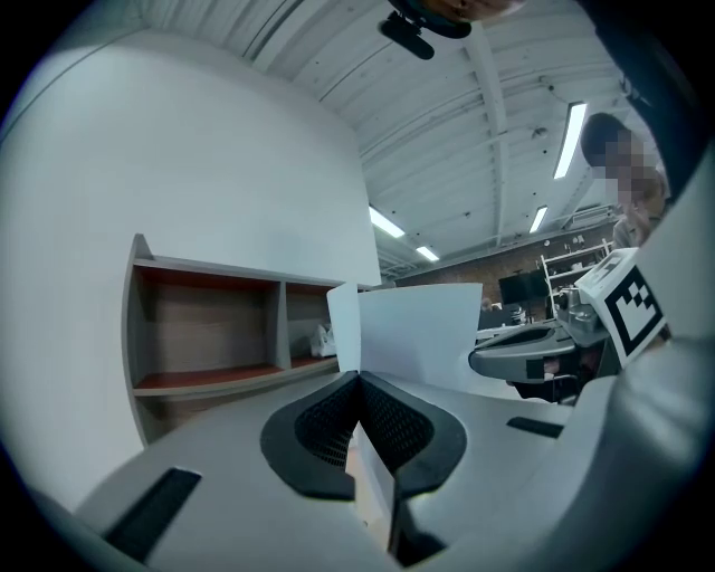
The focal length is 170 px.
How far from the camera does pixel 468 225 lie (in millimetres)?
3027

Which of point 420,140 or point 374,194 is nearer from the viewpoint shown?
point 420,140

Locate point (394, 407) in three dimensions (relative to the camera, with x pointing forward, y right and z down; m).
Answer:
(0.071, 0.018, 0.058)

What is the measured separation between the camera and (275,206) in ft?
1.748

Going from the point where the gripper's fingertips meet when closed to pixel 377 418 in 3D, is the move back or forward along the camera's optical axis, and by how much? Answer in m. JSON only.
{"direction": "back", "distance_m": 0.027}

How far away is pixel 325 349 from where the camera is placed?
43.9cm

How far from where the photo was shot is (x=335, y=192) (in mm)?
818

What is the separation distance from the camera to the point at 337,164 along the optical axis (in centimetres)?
89.9

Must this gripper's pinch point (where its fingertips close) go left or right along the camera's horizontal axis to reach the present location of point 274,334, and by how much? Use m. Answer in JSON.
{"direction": "left", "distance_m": 0.208}

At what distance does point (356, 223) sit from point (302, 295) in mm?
548

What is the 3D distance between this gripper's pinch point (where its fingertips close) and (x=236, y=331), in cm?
42.4

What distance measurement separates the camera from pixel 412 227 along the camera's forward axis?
311.1 centimetres

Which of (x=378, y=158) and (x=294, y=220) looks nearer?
(x=294, y=220)

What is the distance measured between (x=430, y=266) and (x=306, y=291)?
4829 mm

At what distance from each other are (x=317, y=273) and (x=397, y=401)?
1.947 feet

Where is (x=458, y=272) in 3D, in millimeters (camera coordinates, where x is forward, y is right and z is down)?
(4424, 2921, -460)

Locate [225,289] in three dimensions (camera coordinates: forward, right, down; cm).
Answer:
(37.4, -34.4, 0.5)

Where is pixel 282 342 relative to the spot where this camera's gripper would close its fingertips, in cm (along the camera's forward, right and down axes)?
(23.9, -17.6, 6.9)

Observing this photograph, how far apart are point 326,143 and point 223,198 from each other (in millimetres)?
816

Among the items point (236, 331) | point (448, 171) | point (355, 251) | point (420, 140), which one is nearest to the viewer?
point (236, 331)

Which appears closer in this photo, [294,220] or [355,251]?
[294,220]

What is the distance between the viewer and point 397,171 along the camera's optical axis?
182.3cm

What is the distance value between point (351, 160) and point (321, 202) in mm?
636

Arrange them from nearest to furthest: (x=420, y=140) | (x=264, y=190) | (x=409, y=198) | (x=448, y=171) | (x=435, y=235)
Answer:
(x=264, y=190)
(x=420, y=140)
(x=448, y=171)
(x=409, y=198)
(x=435, y=235)

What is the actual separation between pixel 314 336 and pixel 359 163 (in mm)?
1294

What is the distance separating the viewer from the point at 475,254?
4.156m

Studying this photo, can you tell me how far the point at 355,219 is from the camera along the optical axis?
2.963 feet
